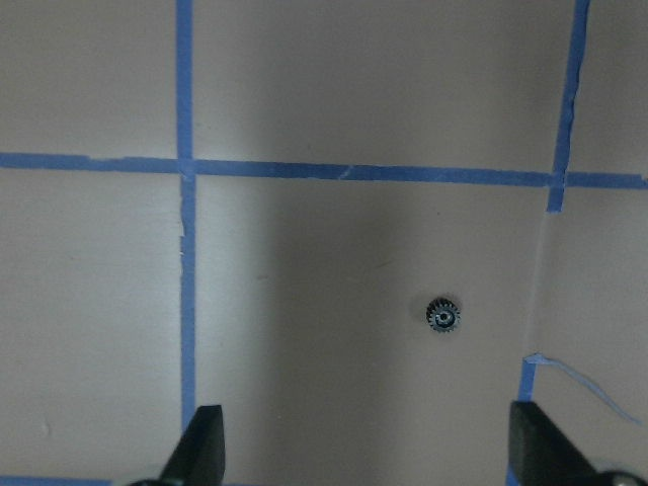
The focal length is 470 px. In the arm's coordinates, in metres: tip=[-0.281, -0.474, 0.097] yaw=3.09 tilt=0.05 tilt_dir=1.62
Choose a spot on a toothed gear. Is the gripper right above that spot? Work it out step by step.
Toothed gear: at (443, 316)
Spot straight below the gripper: (345, 292)
Error right in the image ≈ 0.067 m
Error up in the image ≈ -0.019 m
Image right, in the arm's axes = (cos(yaw), sin(yaw)) = (cos(3.09), sin(3.09)) = (-0.999, 0.052)
Image up, in the arm's axes = (-sin(yaw), cos(yaw)) = (-0.052, -0.999)
Move = error right × image right + error up × image up = 0.067 × (-0.999, 0.052) + (-0.019) × (-0.052, -0.999) = (-0.066, 0.022) m
New position = tip + move = (-0.281, -0.474) + (-0.066, 0.022) = (-0.347, -0.452) m
Distance to move = √((-0.066)² + 0.022²) = 0.070 m
Lined up (within 0.02 m)? 0.070 ≥ 0.02, so no
